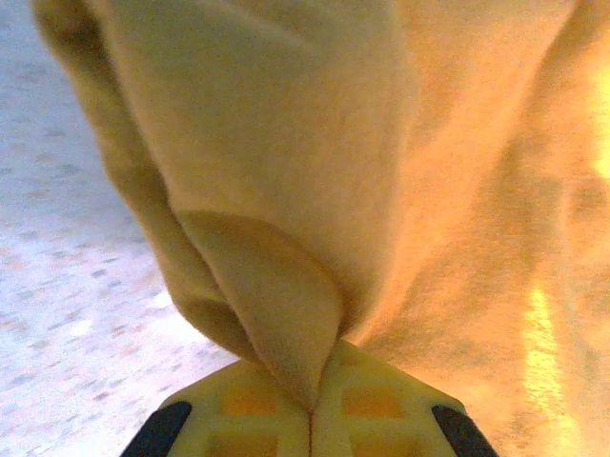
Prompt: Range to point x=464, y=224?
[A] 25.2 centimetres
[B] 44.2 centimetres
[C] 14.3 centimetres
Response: C

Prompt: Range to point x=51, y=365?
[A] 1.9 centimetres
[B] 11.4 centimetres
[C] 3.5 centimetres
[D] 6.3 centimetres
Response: B

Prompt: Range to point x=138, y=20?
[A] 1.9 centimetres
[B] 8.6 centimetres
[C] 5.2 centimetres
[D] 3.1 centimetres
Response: B

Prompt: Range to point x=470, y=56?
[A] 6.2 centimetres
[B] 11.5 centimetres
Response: B

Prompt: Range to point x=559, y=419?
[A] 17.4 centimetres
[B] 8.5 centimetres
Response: A

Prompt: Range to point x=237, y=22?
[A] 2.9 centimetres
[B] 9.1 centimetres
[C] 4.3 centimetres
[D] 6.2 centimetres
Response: B

